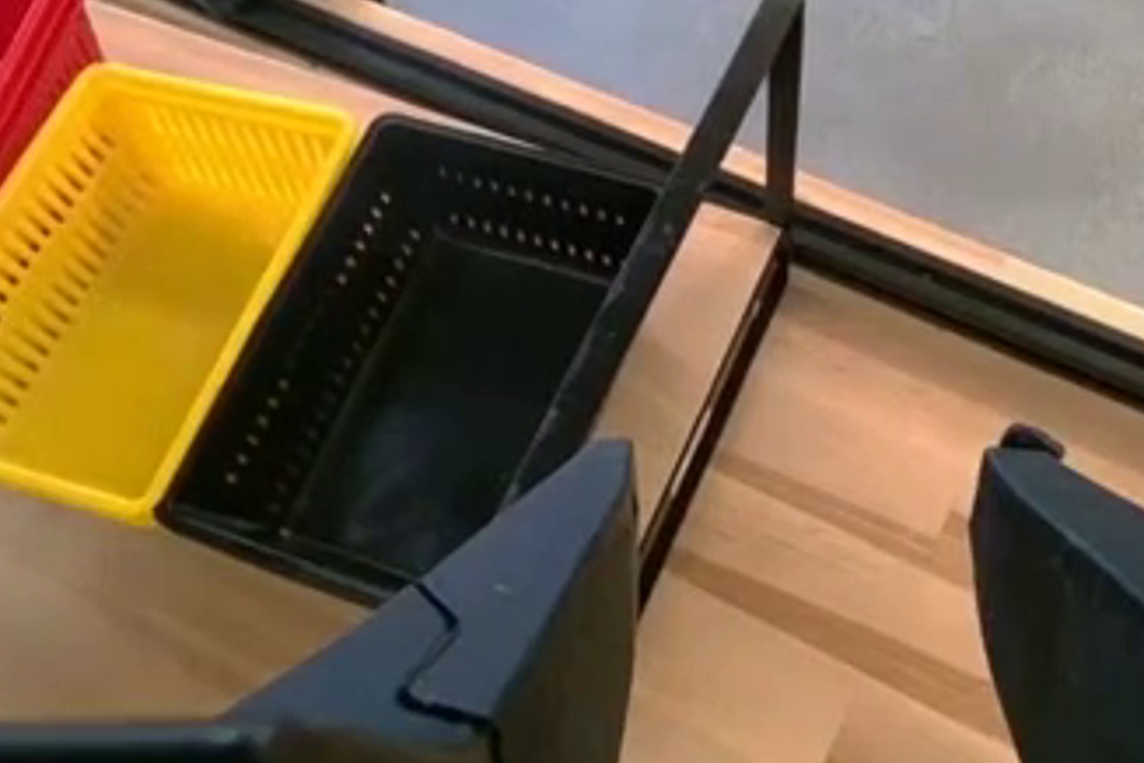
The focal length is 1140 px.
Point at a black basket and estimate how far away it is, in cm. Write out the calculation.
Location: (425, 372)
Endpoints: (292, 572), (517, 149)
Size in the image = √((517 - 292)² + (572 - 149)²) = 479 px
Real size ≈ 16.0 cm
Distance = focal length · real size / size in the image = 1140 · 16.0 / 479 = 38.1 cm
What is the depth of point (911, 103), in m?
1.66
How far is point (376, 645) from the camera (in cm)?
6.5
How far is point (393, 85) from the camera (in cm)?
53.8
